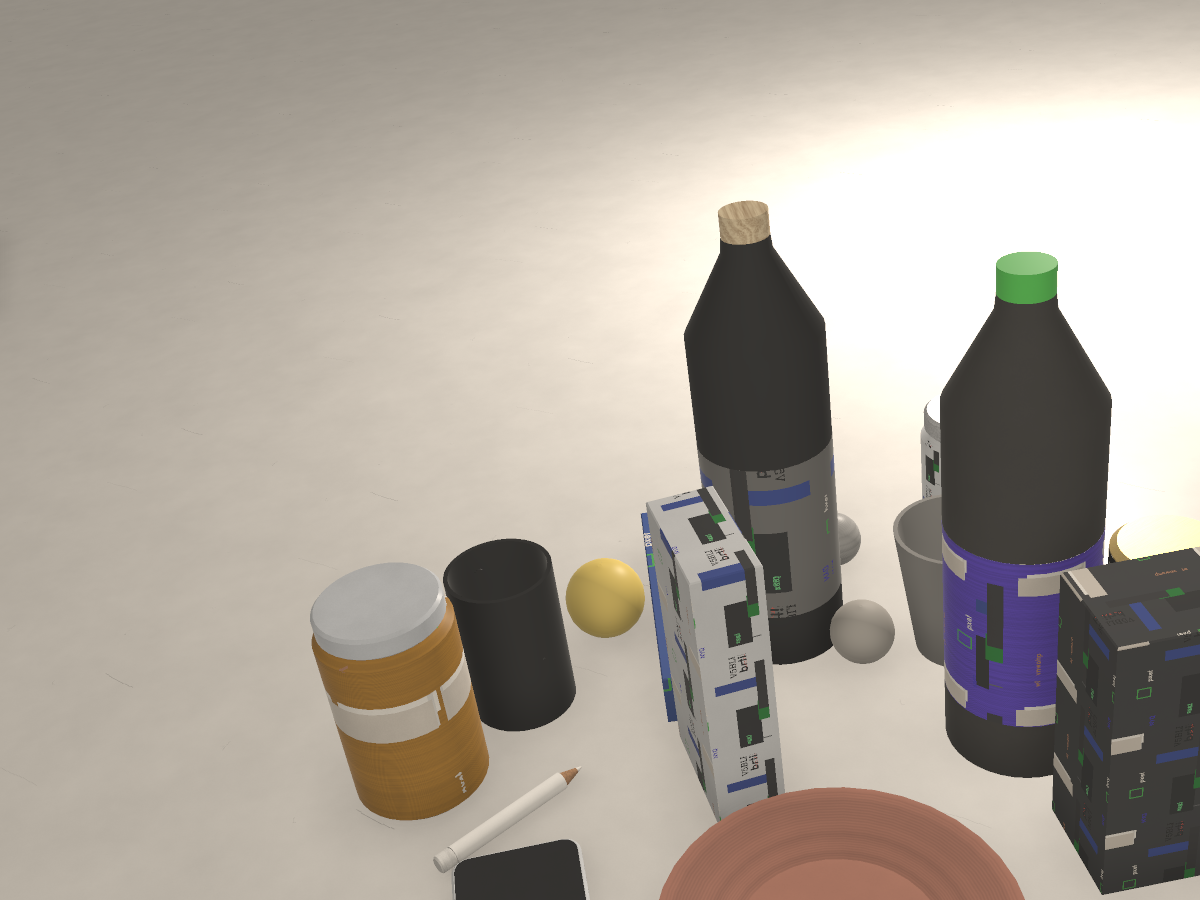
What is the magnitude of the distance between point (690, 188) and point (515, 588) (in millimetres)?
959

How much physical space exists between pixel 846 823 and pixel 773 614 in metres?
0.17

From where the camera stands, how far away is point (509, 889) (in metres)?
0.78

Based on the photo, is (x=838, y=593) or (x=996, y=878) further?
(x=838, y=593)

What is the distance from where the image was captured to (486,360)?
4.608 feet

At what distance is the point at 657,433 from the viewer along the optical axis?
122.3 cm

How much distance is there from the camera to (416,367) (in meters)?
1.41

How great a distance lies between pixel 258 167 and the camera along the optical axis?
2.13m

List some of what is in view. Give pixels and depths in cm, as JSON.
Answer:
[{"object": "bottle", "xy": [769, 426], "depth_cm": 83.1}, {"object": "box", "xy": [717, 648], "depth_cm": 73.6}]

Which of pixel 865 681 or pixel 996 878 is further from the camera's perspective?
pixel 865 681

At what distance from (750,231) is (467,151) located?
4.321ft

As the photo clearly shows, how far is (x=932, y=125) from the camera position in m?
1.85

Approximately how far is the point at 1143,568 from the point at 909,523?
22.4cm

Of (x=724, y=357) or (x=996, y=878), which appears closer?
(x=996, y=878)

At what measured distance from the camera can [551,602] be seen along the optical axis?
877 mm

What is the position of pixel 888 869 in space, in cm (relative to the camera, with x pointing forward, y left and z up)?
(75.5, -16.0, -23.3)

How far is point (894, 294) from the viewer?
140.4cm

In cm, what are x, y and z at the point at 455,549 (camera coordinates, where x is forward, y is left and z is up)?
(110.5, 11.8, -8.1)
